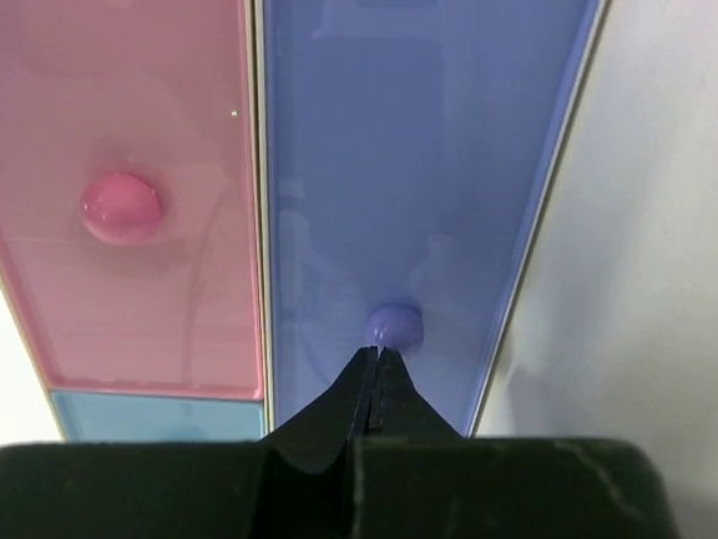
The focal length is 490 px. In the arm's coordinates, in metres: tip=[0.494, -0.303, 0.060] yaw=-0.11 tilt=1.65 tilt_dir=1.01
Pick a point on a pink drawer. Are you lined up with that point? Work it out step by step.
Pink drawer: at (112, 86)
Spot straight below the gripper: (513, 379)
Gap right in the image ≈ 0.065 m (measured in the arm's xy plane; from this camera angle, the point appears left of the landing spot)
Gap up in the image ≈ 0.001 m
Image right, in the arm's axes = (cos(yaw), sin(yaw)) = (cos(-0.11), sin(-0.11)) = (0.994, -0.110)
Image up, in the arm's axes = (-sin(yaw), cos(yaw)) = (0.110, 0.994)
Move = gap right × image right + gap up × image up = 0.065 × (0.994, -0.110) + 0.001 × (0.110, 0.994) = (0.065, -0.006) m
New position = tip + move = (0.494, -0.303) + (0.065, -0.006) = (0.559, -0.309) m
Distance to move = √(0.065² + (-0.006)²) = 0.065 m
Lined up (within 0.02 m)? 0.065 ≥ 0.02, so no
